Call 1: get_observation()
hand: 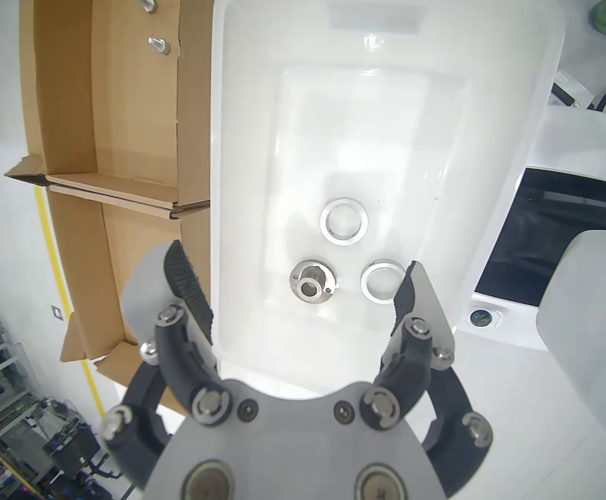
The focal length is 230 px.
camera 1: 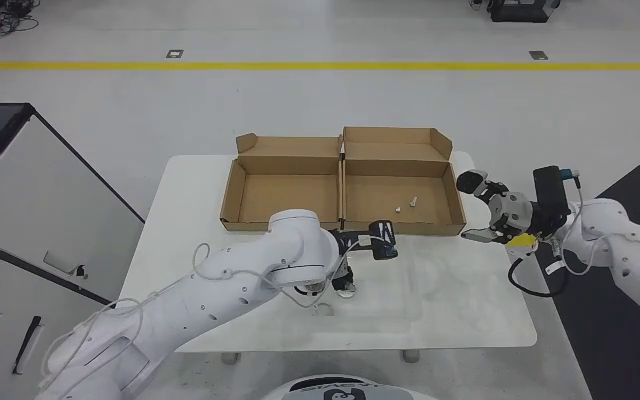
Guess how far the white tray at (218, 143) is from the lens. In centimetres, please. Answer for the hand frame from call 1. 25.5
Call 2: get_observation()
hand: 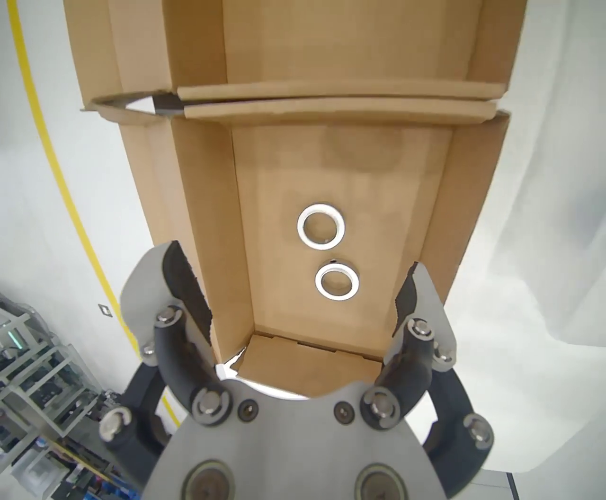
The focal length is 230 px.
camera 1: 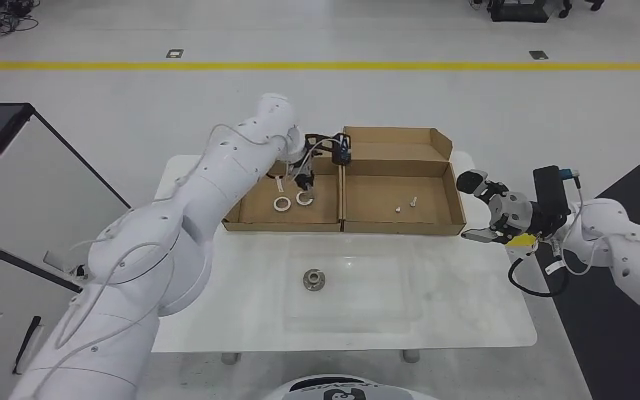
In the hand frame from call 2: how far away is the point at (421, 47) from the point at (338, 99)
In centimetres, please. 9.4
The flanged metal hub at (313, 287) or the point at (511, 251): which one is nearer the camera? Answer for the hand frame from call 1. flanged metal hub at (313, 287)
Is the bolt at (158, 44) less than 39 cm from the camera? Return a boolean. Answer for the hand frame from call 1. true
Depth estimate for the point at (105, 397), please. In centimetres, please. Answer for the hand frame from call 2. 284.1
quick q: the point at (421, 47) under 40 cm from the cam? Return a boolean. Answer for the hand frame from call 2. true
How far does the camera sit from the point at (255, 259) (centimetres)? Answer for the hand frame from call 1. 29.3
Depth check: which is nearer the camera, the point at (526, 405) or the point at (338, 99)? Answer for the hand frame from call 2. point at (338, 99)
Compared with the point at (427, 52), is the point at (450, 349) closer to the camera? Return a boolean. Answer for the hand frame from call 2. true
